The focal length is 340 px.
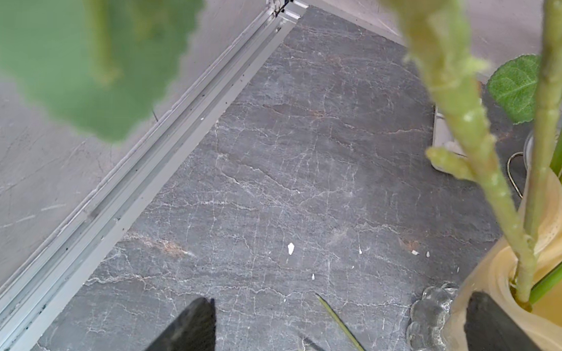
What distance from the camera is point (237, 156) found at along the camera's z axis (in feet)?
1.34

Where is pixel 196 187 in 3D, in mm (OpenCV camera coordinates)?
(-86, 9, 393)

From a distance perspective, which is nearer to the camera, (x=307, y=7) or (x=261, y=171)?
(x=261, y=171)

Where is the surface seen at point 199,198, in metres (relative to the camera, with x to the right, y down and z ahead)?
(-0.082, 0.019, 0.389)

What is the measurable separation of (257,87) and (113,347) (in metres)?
0.29

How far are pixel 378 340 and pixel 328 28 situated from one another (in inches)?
15.34

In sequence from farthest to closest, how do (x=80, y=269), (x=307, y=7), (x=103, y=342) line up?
1. (x=307, y=7)
2. (x=80, y=269)
3. (x=103, y=342)

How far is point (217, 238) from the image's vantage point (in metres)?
0.37

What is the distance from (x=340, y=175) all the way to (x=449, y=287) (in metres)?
0.16

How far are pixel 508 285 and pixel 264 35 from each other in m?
0.46

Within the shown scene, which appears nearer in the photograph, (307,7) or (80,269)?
(80,269)

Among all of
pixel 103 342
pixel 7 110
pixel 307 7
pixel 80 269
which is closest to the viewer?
pixel 7 110

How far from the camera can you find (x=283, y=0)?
0.54 metres

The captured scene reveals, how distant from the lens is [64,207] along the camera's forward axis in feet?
1.38

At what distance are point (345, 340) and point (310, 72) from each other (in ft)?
0.99

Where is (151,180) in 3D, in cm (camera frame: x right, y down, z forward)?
(-13.5, 0.1, 40.3)

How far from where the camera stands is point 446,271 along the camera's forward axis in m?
0.35

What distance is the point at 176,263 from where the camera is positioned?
36.1 cm

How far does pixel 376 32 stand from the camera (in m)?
0.49

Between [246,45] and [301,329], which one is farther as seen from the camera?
[246,45]

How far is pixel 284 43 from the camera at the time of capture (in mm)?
484

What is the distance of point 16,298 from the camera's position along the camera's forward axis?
38.1 centimetres

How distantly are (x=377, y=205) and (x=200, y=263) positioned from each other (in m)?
0.19
